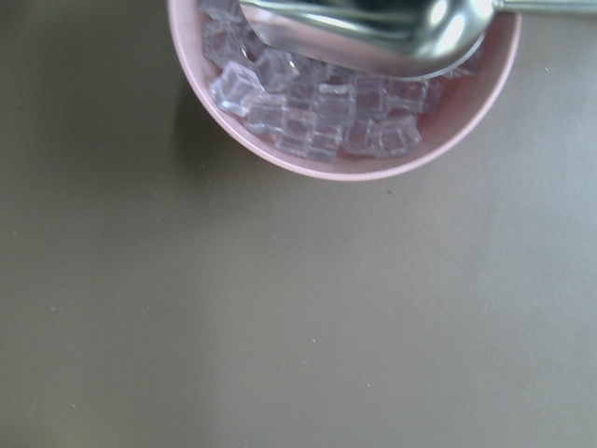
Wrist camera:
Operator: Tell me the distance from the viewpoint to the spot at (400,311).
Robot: Approximately 13.9in.
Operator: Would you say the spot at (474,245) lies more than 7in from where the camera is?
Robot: yes
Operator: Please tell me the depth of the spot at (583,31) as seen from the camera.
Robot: I'd estimate 14.1in.
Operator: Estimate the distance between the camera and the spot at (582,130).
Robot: Maybe 14.2in.
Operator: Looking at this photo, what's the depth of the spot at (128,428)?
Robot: Around 13.2in.
